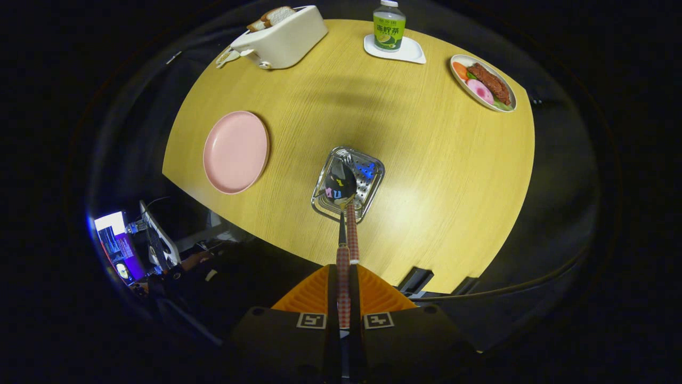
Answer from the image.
The distance of the checked handle @ column 343, row 288 from the spot at pixel column 486, row 222 is about 13.9 inches.
The spot at pixel column 478, row 287 and the spot at pixel column 251, row 212 sit about 25.0 inches from each other.
As the crow flies, the spot at pixel column 410, row 121 to the spot at pixel column 494, row 196 is 10.0 inches.
Of the checked handle @ column 343, row 288 and the spot at pixel column 494, row 196, the one farther from the camera is the spot at pixel column 494, row 196.
